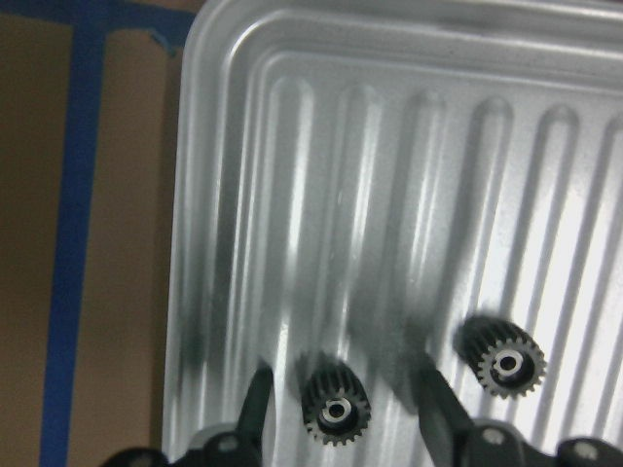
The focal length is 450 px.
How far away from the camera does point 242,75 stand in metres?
0.132

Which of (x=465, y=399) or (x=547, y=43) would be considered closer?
(x=547, y=43)

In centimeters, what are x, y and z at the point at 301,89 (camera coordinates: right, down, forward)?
(-0.5, -4.2, 13.3)

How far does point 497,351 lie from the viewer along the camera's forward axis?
138mm

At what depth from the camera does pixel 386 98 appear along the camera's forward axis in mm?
134

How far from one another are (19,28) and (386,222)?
0.407 ft

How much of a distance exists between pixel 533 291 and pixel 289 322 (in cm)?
8.0

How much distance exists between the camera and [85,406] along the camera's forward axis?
0.506 feet

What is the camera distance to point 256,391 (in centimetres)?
14.0

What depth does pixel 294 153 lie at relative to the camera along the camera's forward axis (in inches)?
5.40

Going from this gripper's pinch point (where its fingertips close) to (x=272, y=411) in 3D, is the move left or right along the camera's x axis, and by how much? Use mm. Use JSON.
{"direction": "left", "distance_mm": 25}

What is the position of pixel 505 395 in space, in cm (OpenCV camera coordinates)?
(5.8, 5.1, 13.9)

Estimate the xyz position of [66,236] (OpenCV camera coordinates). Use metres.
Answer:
(-0.080, 0.002, 0.143)

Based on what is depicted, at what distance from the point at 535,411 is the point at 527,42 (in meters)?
0.120

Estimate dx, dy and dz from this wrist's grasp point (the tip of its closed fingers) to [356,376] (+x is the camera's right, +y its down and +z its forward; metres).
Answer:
(0.002, -0.011, -0.009)

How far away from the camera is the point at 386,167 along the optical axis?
13.8cm

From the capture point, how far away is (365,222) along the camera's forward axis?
0.141 m

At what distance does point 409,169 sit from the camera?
0.138 metres

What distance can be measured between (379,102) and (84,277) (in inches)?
4.29

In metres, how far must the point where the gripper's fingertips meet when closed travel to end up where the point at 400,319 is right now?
0.037

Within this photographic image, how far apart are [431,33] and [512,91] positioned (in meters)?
0.030

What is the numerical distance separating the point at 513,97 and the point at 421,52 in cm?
3.1
